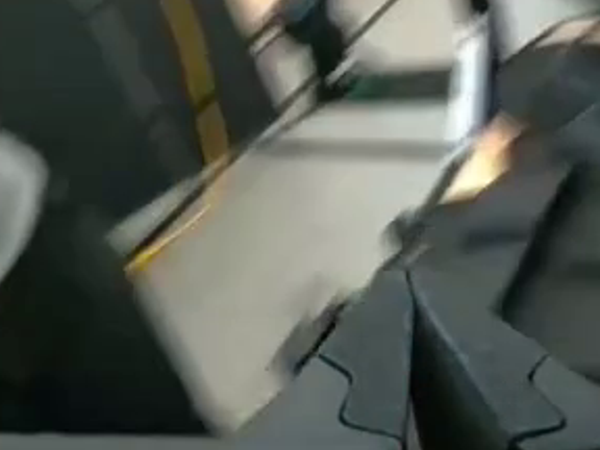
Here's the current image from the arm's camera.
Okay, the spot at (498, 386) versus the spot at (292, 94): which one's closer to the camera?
spot at (498, 386)
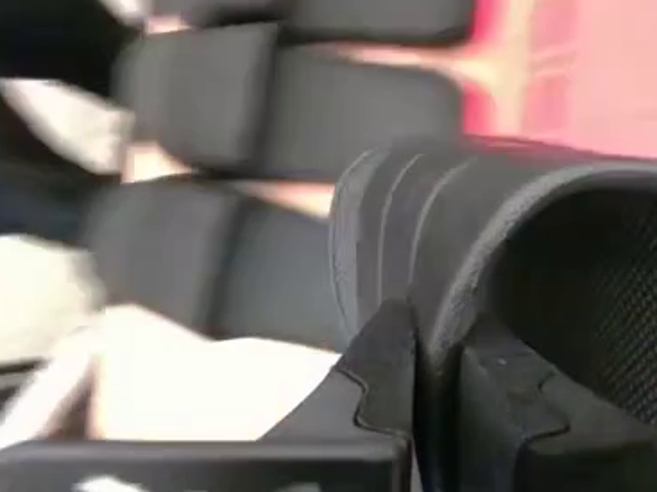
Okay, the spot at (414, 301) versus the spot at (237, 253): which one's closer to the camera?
spot at (414, 301)
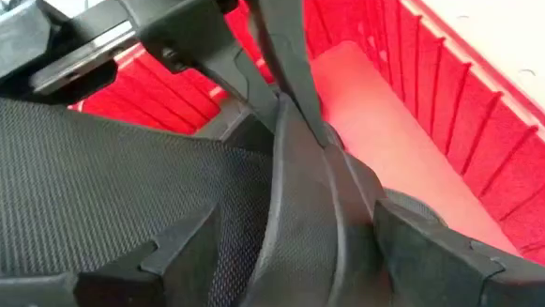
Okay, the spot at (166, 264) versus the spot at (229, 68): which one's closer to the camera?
spot at (166, 264)
